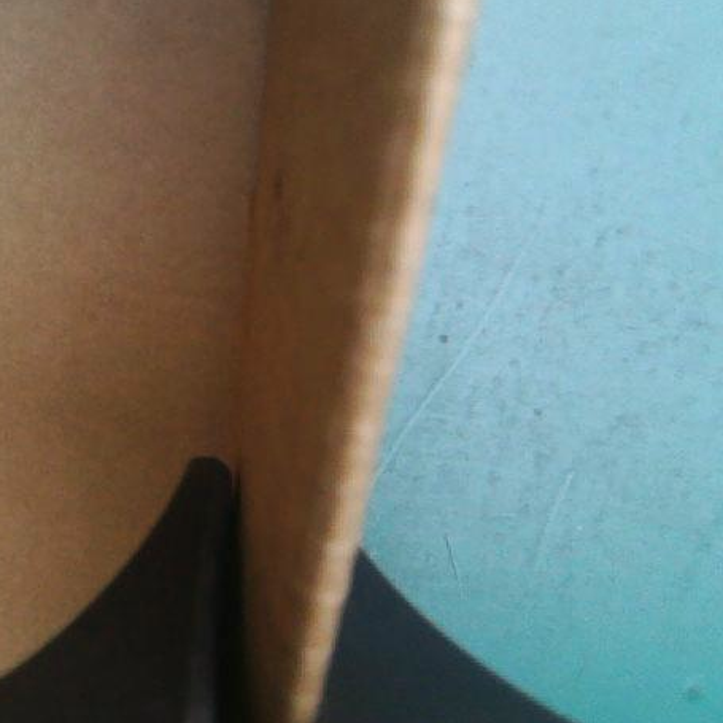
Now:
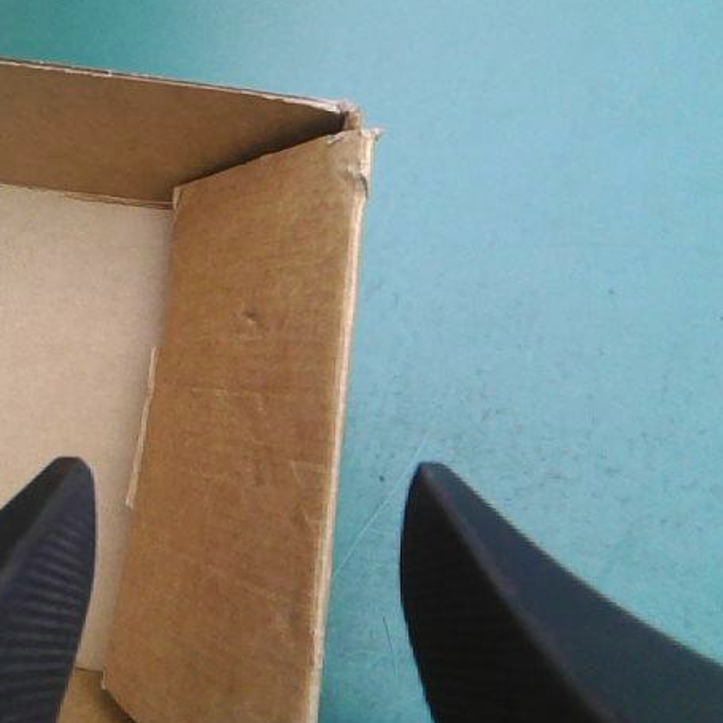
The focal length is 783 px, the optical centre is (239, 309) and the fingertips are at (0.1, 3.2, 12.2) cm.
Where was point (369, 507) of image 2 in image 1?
[425, 381]
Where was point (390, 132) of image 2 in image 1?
out of view
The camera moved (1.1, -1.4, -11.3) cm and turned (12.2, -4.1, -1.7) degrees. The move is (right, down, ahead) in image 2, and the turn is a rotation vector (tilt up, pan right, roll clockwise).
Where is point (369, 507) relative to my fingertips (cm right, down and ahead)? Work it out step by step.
In image 1: (425, 381)
Lens distortion: small
With the camera's turn undone = (425, 381) rotated by (-12.2, 4.1, 1.7) degrees = (490, 565)
Shift in x = 490 - 369 = 121 px
Pixels from centre = 490 - 239 = 251 px
Depth = (focal length · move right - pixels from centre · move ahead) / shift = (783 · 1.1 - 251 · (-11.3)) / 121 = (861.3 - (-2836.3)) / 121 = 3697.6 / 121 = 30.6 cm
Right of the camera = (x - centre x) · depth / focal length = (369 - 239) · 30.6 / 783 = 5.1 cm
Down from the camera = (y - centre y) · depth / focal length = (507 - 309) · 30.6 / 783 = 7.7 cm
From the fingertips = (right, down, depth) - fingertips = (5.1, 7.7, 30.6) - (0.1, 3.2, 12.2) = (5.0, 4.5, 18.4) cm
Would the fingertips close on that exact spot? no
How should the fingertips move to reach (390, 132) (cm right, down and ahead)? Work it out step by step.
In image 1: out of view, so can't triangulate
Depth by eye ≈ 32.4 cm
Right of the camera = (x - centre x) · depth / focal length = (390 - 239) · 32.4 / 783 = 6.2 cm
Down from the camera = (y - centre y) · depth / focal length = (132 - 309) · 32.4 / 783 = -7.3 cm
From the fingertips = (right, down, depth) - fingertips = (6.2, -7.3, 32.4) - (0.1, 3.2, 12.2) = (6.1, -10.5, 20.2) cm
Would the fingertips close on that exact spot? no
